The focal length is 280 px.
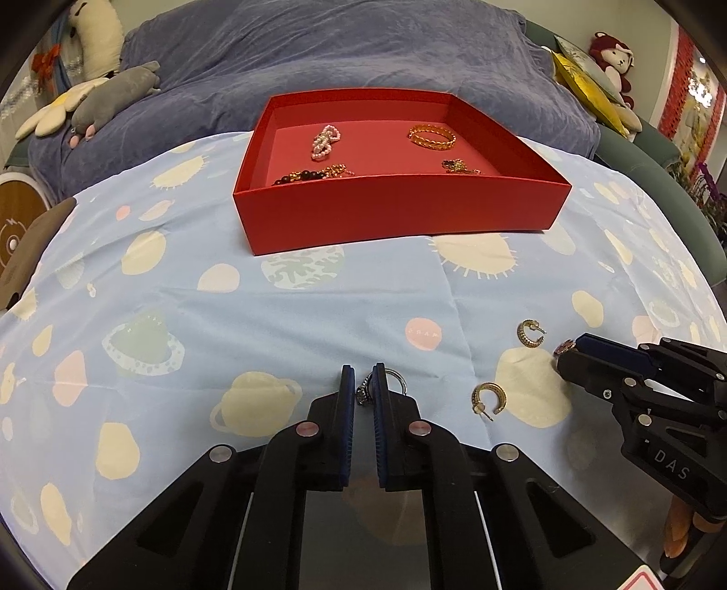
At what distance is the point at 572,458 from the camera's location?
10.3cm

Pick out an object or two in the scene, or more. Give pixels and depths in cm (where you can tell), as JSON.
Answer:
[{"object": "silver ring", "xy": [394, 380]}, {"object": "dark bead chain", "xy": [314, 174]}, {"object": "red box", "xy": [400, 218], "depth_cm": 17.0}, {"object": "blue-grey cover", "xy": [364, 50]}, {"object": "gold bangle", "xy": [432, 137]}]

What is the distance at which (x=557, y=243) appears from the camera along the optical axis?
19.9 cm

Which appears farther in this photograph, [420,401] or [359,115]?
[359,115]

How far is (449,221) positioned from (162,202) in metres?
0.256

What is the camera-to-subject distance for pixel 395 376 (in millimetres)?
129

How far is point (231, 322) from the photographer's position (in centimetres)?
14.1

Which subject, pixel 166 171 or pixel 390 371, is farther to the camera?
pixel 166 171

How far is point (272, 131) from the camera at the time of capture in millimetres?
269

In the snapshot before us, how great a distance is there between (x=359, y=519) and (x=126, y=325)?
17.4 centimetres

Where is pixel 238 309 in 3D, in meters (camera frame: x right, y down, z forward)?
(-0.071, 0.002, 0.146)

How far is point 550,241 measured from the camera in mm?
200

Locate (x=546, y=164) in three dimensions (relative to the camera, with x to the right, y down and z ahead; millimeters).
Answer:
(154, -119, 180)

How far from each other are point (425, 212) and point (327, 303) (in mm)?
84

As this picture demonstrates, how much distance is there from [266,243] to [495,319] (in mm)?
145

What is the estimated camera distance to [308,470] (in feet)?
0.216

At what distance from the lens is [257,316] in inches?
5.68

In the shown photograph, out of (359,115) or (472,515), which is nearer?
(472,515)
